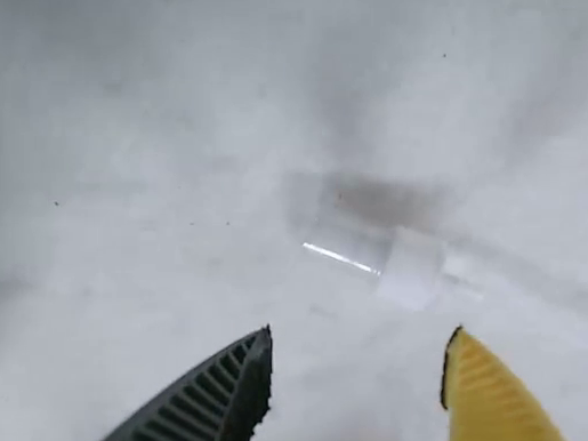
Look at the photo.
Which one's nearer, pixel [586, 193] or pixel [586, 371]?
pixel [586, 193]

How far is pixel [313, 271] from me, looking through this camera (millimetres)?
189

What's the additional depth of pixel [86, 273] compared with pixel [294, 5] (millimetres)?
43

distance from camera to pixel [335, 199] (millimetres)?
175

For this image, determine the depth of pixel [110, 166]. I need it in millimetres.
172

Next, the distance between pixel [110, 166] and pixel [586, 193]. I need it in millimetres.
160

